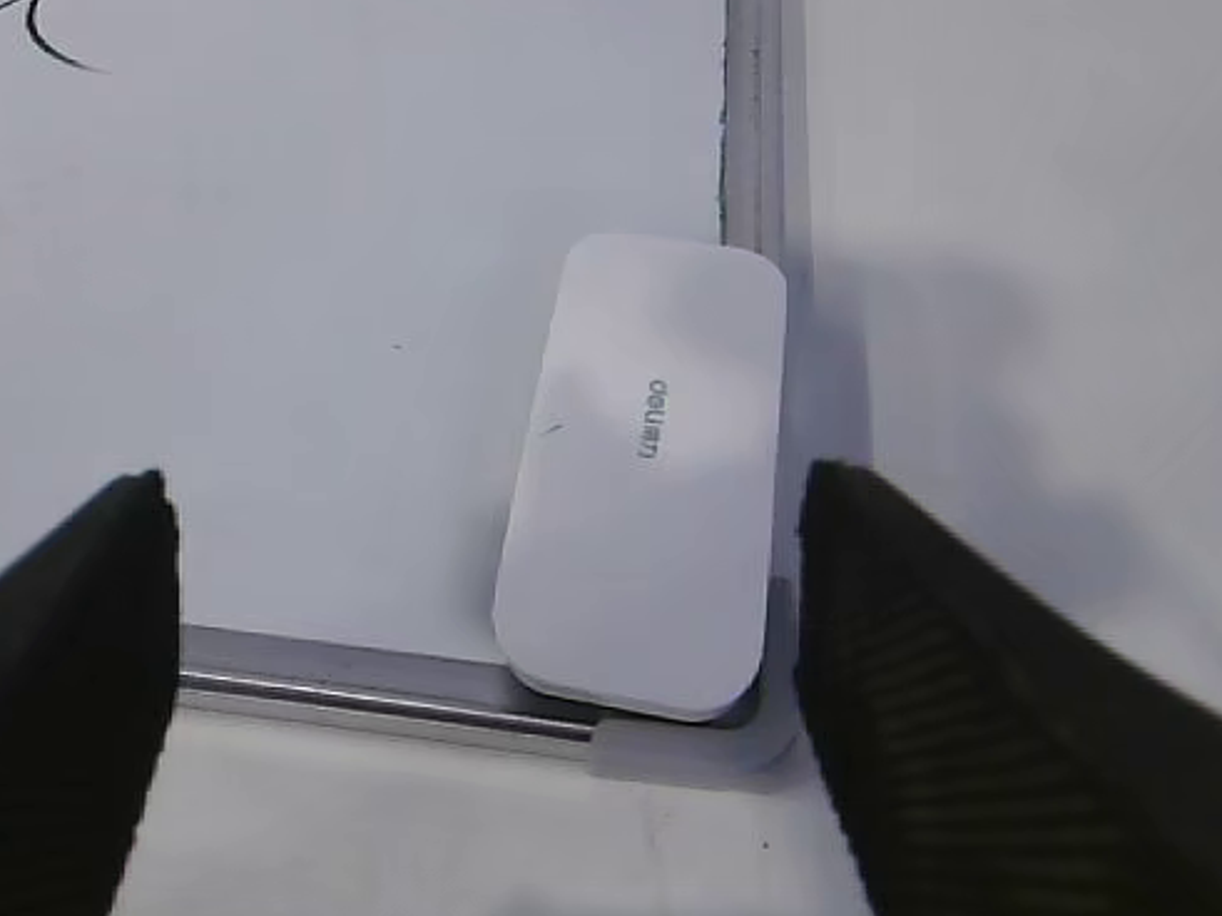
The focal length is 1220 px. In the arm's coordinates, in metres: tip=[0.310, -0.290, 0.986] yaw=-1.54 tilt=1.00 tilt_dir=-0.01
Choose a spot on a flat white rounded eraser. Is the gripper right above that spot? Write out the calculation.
Flat white rounded eraser: at (645, 474)
Going straight down, the gripper lands at: (409, 852)
Gap right in the picture: about 0.054 m
Gap up in the picture: about 0.077 m
Picture right, in the arm's axes = (cos(yaw), sin(yaw)) = (cos(-1.54), sin(-1.54)) = (0.031, -1.000)
Picture up, in the arm's axes = (-sin(yaw), cos(yaw)) = (1.000, 0.031)
Move = gap right * picture right + gap up * picture up = 0.054 * (0.031, -1.000) + 0.077 * (1.000, 0.031) = (0.079, -0.052) m
Goal = tip + move = (0.310, -0.290) + (0.079, -0.052) = (0.389, -0.342) m
Distance to move = sqrt(0.079^2 + (-0.052)^2) = 0.095 m
Lined up (within 0.02 m)? 0.095 >= 0.02, so no
